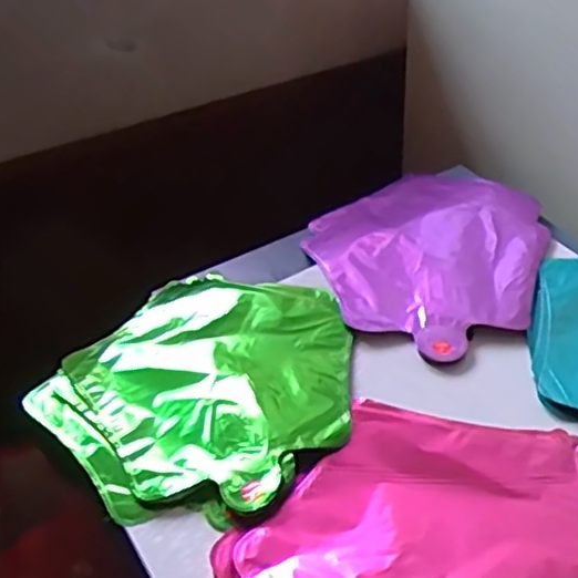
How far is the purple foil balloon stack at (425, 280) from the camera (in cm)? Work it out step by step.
Edges: (301, 244), (549, 244)
Physical size ≈ 24.7 cm
Apparent size = 549 − 301 = 248 px
Focal length ≈ 730 px
Depth = focal length × physical size / apparent size = 730 × 24.7 / 248 = 72.7 cm
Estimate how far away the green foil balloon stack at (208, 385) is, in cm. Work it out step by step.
Edges: (96, 489), (333, 295)
Physical size ≈ 24.8 cm
Apparent size = √((333 − 96)² + (489 − 295)²) = 306 px
Depth = focal length × physical size / apparent size = 730 × 24.8 / 306 = 59.2 cm
